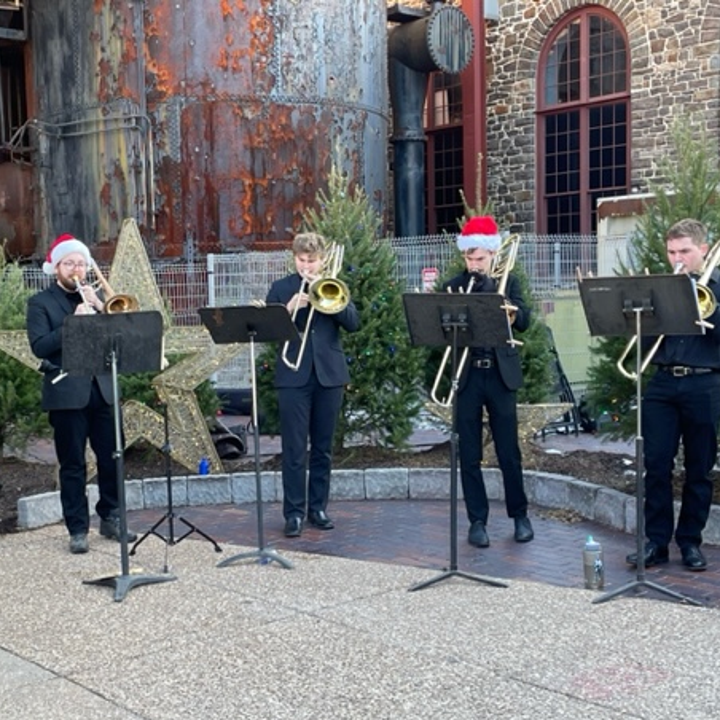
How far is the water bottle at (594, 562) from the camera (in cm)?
609.0
